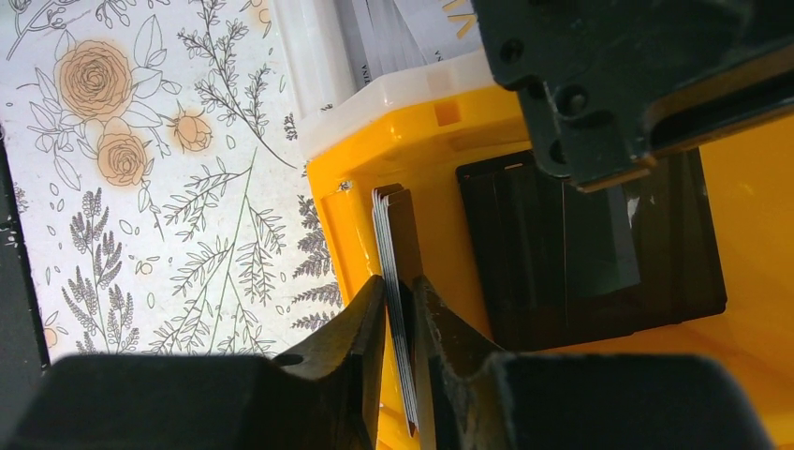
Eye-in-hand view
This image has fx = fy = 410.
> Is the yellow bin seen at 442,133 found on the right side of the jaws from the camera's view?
Yes.
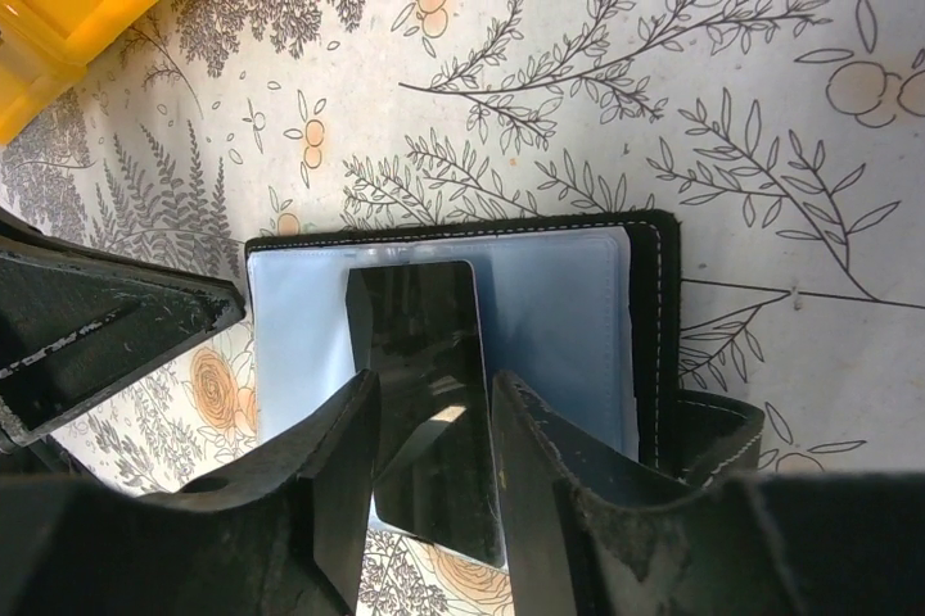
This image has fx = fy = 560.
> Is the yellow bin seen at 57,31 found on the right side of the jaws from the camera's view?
No.
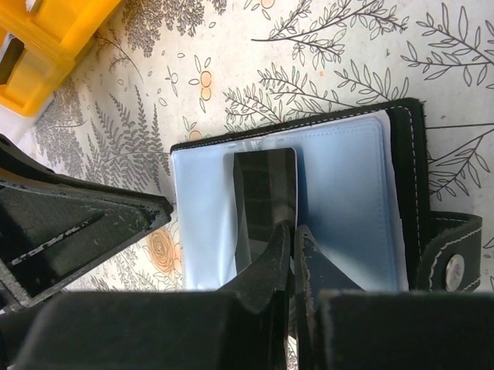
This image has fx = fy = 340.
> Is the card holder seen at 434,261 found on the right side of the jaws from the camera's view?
Yes.
